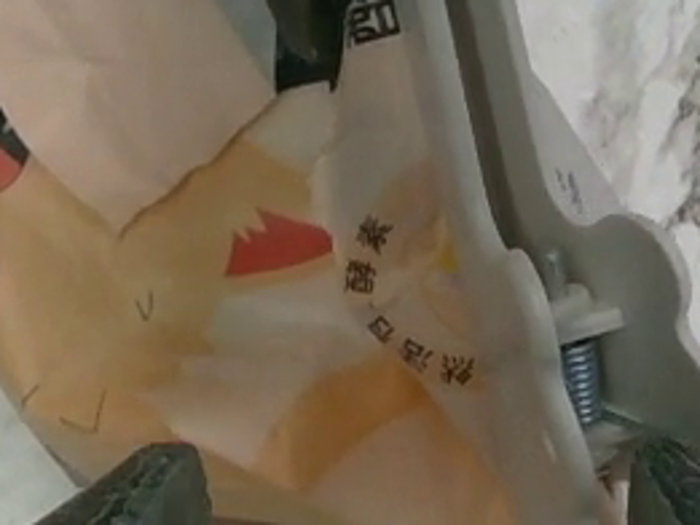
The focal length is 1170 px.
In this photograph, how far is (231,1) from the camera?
20.0 centimetres

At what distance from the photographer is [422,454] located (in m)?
0.197

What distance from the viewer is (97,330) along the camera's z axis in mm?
210

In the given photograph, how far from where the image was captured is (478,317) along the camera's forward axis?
14.4 centimetres

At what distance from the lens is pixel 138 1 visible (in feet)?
0.661

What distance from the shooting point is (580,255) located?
0.138 metres

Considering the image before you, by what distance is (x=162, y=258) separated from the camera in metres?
0.209

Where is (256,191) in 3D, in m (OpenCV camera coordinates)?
(-0.016, -0.012, 0.205)

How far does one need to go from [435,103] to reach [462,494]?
81mm

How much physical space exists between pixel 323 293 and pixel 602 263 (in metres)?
0.071

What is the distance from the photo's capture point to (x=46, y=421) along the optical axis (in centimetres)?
20.9

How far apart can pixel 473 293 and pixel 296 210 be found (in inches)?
2.52

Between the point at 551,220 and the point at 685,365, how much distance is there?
0.079 feet

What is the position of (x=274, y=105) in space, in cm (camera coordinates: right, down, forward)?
(-1.2, -2.7, 20.3)

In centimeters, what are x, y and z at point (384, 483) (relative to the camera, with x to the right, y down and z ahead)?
(0.6, 3.8, 19.9)

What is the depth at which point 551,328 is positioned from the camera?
0.450 feet

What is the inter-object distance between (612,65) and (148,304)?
6.60 inches
